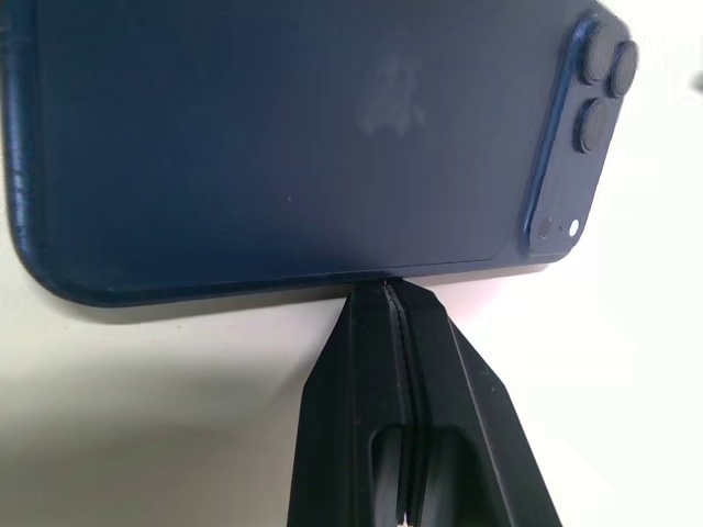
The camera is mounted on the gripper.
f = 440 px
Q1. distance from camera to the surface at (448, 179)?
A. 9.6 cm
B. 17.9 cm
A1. A. 9.6 cm

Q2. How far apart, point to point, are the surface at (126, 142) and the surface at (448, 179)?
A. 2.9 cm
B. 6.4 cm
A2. B. 6.4 cm

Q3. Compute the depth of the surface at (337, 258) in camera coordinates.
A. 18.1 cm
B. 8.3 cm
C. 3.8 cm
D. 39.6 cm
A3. B. 8.3 cm

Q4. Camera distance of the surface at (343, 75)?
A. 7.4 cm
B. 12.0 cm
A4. A. 7.4 cm

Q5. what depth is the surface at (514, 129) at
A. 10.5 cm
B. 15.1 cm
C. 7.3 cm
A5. A. 10.5 cm

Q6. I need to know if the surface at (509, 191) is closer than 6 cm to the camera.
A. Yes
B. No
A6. B. No

